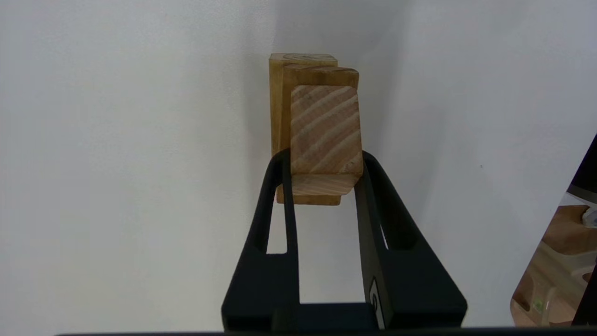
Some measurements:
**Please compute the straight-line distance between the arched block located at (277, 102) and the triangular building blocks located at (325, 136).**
~1.1 inches

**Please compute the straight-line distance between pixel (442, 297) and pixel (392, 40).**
~4.9 inches

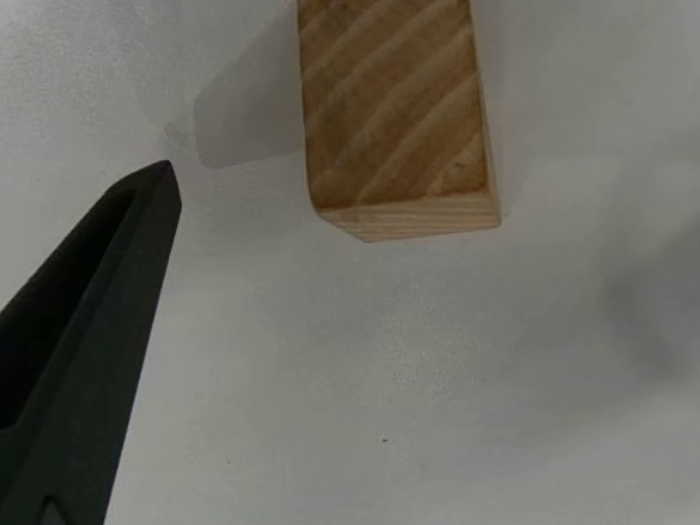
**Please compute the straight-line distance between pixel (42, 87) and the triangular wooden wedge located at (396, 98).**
~2.4 inches

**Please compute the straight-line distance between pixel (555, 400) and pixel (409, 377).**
~1.2 inches

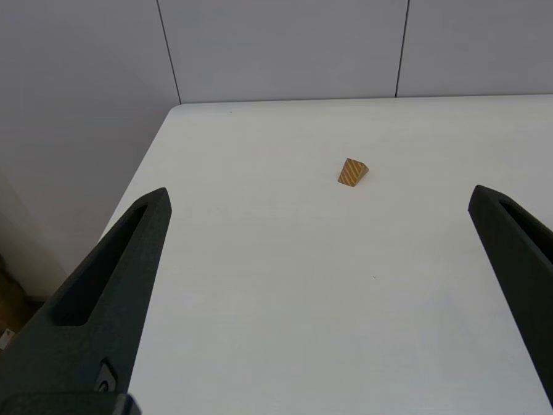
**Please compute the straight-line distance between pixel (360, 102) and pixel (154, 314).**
~20.4 inches

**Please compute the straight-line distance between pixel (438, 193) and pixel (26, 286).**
~49.5 inches

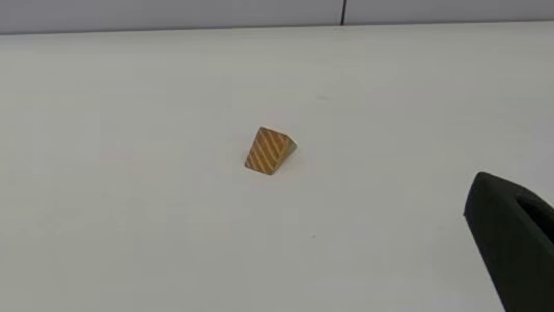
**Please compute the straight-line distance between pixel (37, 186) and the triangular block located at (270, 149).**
~7.4 inches

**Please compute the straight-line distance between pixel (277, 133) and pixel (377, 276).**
~6.1 inches

